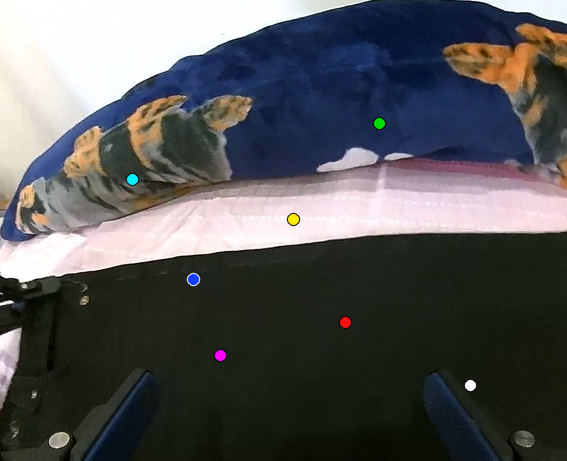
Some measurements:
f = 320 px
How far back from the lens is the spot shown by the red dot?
17.0 cm
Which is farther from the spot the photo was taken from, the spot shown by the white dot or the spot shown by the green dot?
the spot shown by the green dot
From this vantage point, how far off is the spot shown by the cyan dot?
27.9 cm
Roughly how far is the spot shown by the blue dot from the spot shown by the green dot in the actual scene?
16.7 cm
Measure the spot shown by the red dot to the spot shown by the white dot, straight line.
7.9 cm
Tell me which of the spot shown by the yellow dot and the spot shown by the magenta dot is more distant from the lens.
the spot shown by the yellow dot
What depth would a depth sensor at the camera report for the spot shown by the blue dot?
22.0 cm
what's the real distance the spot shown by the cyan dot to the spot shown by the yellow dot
16.3 cm
